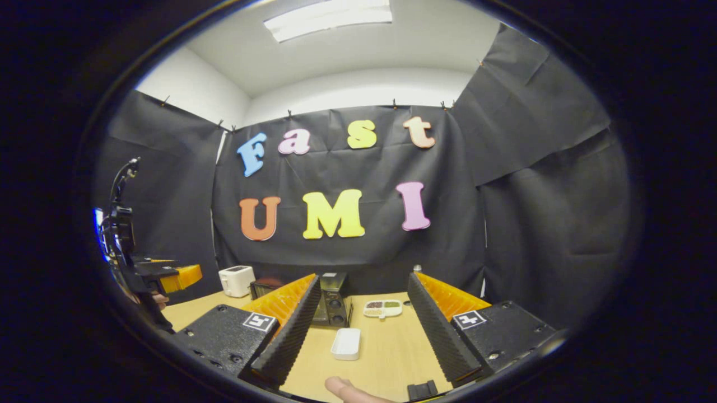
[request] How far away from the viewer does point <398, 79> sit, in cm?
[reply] 150 cm
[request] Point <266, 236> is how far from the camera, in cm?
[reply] 98 cm
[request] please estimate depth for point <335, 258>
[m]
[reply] 0.95 m
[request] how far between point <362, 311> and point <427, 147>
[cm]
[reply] 109 cm
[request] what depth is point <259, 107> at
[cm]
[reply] 161 cm
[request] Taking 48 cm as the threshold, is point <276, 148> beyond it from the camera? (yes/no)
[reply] Yes
